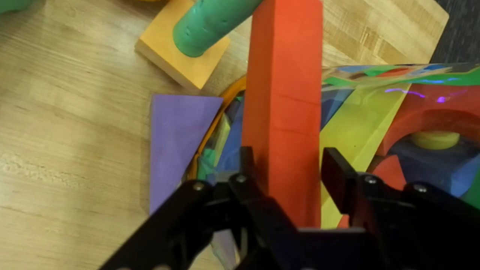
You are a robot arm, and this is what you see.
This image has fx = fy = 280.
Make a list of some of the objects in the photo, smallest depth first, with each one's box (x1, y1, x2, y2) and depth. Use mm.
1. yellow block: [320, 84, 410, 229], 217 mm
2. green cylinder block: [173, 0, 261, 57], 226 mm
3. blue block: [321, 89, 353, 129], 239 mm
4. yellow block: [135, 0, 230, 90], 275 mm
5. yellow block: [213, 114, 231, 167], 275 mm
6. purple triangular block: [150, 95, 223, 214], 291 mm

